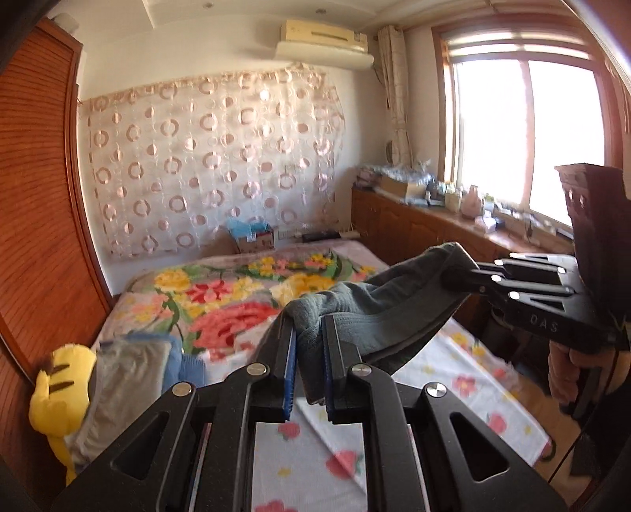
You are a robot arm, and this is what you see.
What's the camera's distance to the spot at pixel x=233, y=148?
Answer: roughly 1.69 metres
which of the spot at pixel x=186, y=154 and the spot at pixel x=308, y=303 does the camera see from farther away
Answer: the spot at pixel x=186, y=154
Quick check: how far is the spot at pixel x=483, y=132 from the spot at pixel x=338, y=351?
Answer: roughly 2.10 metres
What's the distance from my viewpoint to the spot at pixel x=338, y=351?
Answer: roughly 0.09 metres
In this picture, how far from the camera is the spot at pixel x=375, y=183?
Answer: roughly 2.00 metres
